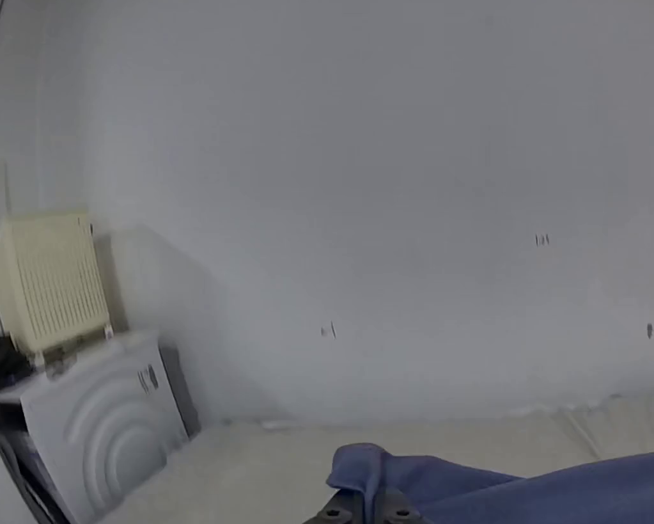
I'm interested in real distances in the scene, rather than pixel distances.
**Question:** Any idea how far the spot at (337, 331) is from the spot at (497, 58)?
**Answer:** roughly 0.922 meters

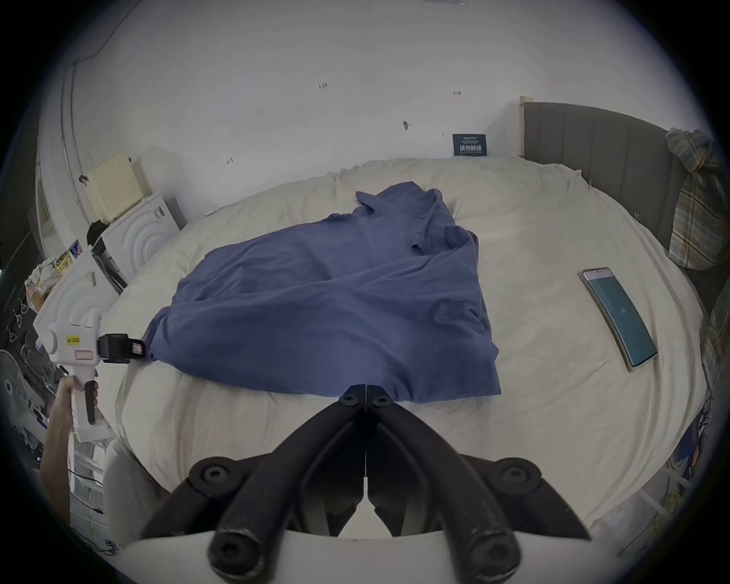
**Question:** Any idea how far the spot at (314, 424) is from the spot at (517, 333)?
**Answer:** roughly 0.212 meters

